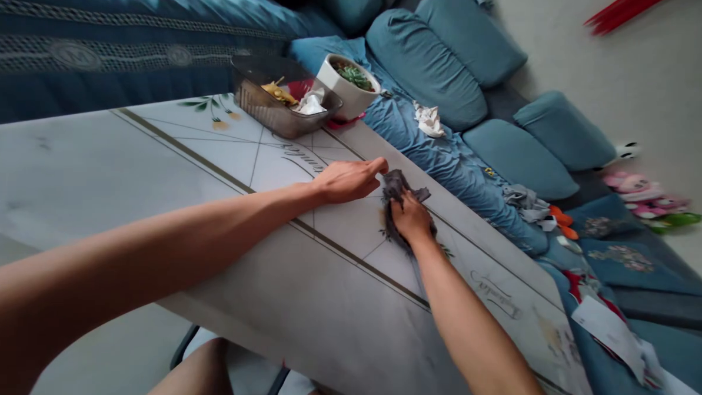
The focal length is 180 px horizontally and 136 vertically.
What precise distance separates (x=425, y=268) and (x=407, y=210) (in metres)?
0.142

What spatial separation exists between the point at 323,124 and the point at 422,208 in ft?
1.047

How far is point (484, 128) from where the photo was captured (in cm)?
116.5

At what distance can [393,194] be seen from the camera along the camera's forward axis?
397 mm

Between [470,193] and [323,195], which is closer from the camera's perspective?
[323,195]

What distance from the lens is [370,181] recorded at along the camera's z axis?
288mm

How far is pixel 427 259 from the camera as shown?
0.325 m

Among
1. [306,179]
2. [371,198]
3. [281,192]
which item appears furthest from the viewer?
[371,198]

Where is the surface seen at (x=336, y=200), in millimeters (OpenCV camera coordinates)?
(-22, 7, 283)

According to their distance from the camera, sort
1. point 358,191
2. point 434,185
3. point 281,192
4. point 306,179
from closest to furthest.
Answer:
point 281,192, point 358,191, point 306,179, point 434,185

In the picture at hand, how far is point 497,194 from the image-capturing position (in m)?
1.036

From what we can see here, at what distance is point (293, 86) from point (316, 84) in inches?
2.37

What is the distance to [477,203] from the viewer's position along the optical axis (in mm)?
932

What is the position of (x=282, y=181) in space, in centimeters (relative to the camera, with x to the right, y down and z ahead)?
(-11.4, -3.5, 30.1)

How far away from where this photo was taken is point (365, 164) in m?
0.291

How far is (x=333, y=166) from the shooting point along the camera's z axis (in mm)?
297

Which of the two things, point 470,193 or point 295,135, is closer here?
point 295,135

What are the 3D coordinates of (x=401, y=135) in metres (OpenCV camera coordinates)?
(0.219, -0.354, 0.805)

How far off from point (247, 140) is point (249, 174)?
0.287ft

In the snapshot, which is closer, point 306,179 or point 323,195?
point 323,195

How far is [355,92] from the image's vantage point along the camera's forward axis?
1.205ft

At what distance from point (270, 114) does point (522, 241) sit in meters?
1.412

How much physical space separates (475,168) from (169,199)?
1.240m
